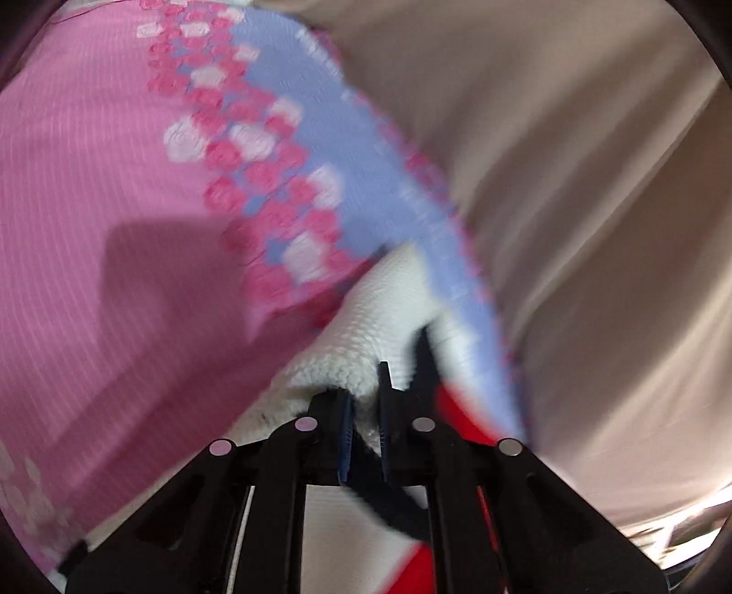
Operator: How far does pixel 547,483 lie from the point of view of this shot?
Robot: about 48 millimetres
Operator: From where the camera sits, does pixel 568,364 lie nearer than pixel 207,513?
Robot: no
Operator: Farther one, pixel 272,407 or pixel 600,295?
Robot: pixel 600,295
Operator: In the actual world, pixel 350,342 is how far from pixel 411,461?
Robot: about 54 millimetres
